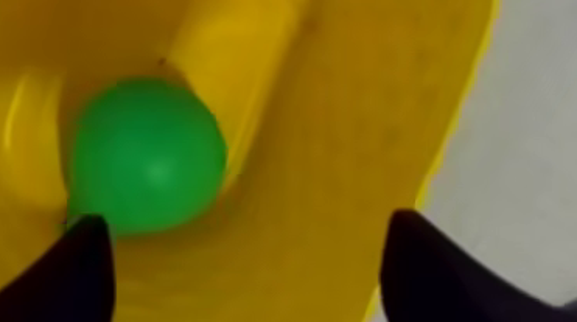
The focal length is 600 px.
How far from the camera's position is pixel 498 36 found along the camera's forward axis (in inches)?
12.36

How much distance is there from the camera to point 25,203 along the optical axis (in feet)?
0.826

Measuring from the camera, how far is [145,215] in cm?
23.3

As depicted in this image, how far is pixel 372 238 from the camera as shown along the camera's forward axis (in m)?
0.217

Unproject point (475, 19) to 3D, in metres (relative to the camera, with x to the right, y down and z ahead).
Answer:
(0.065, -0.048, 0.198)

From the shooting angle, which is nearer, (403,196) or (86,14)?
(403,196)

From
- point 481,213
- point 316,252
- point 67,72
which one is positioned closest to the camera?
point 316,252

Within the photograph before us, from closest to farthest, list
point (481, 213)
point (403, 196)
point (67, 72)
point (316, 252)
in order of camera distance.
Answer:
point (403, 196)
point (316, 252)
point (67, 72)
point (481, 213)

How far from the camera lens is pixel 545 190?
340 mm

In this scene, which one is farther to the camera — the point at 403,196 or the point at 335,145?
the point at 335,145

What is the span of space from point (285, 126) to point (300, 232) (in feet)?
0.183

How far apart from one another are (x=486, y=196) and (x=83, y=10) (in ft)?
0.779

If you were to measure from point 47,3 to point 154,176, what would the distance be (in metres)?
0.096

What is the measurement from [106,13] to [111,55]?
0.065 ft

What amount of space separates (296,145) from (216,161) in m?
0.050

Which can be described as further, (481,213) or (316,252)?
(481,213)

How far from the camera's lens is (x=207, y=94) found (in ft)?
0.927

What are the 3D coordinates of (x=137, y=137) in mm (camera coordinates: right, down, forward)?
(-56, -8, 220)

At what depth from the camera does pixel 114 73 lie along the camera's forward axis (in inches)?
10.53

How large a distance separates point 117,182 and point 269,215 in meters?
0.075

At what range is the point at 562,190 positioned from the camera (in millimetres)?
342

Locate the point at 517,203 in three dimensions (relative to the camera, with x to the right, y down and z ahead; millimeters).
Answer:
(135, 26, 337)

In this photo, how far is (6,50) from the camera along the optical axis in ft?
0.763
